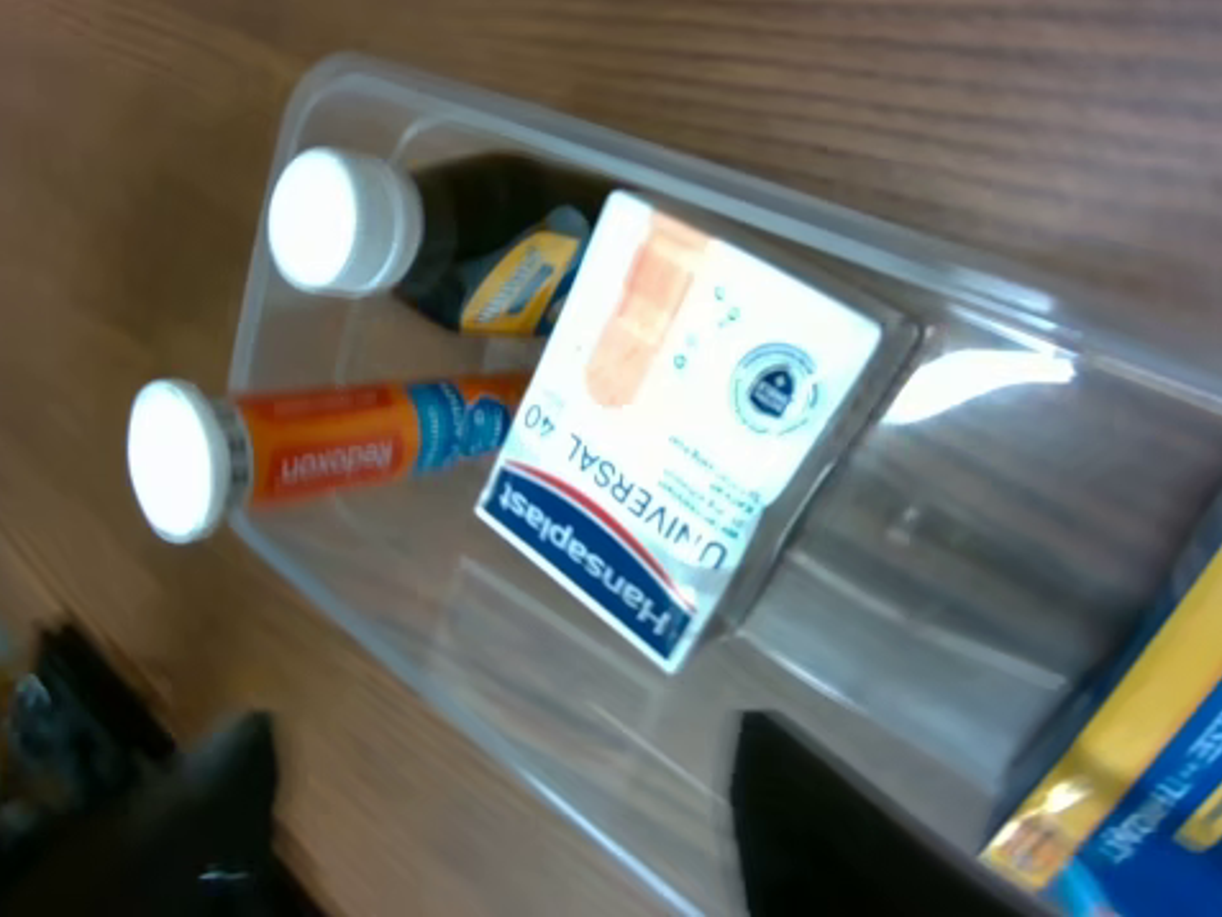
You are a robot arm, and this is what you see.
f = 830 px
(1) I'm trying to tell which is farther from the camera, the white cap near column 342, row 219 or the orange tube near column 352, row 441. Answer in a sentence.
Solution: Between the white cap near column 342, row 219 and the orange tube near column 352, row 441, the more distant from the lens is the orange tube.
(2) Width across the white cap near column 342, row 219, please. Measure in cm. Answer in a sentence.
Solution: The breadth of the white cap near column 342, row 219 is about 3.4 cm.
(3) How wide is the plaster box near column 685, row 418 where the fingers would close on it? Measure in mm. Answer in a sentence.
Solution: From the image, the width of the plaster box near column 685, row 418 is estimated at 74 mm.
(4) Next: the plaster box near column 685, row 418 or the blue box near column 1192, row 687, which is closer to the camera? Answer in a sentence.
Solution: The plaster box near column 685, row 418 and the blue box near column 1192, row 687 differ in depth, and the closer of them is the blue box.
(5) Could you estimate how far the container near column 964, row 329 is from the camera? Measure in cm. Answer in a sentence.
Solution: Seen from the camera, the container near column 964, row 329 lies at a depth of 20.9 cm.
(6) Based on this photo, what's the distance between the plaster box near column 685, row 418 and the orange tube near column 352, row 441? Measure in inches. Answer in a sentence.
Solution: The distance of the plaster box near column 685, row 418 from the orange tube near column 352, row 441 is about 3.3 in.
